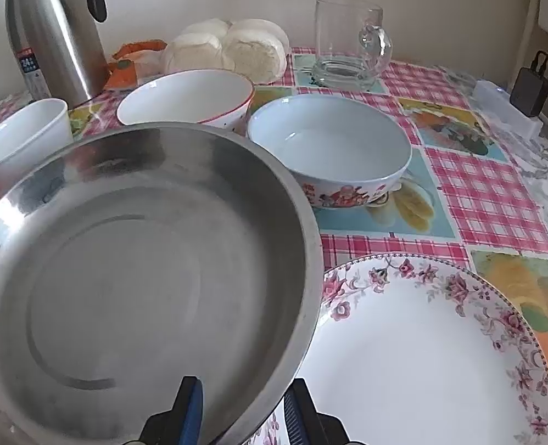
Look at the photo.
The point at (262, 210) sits 176 mm from the camera.
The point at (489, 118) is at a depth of 385 mm.
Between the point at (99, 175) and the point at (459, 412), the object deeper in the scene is the point at (99, 175).
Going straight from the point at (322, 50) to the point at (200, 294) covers 347 mm.
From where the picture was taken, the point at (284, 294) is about 147 mm away.
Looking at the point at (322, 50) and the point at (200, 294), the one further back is the point at (322, 50).
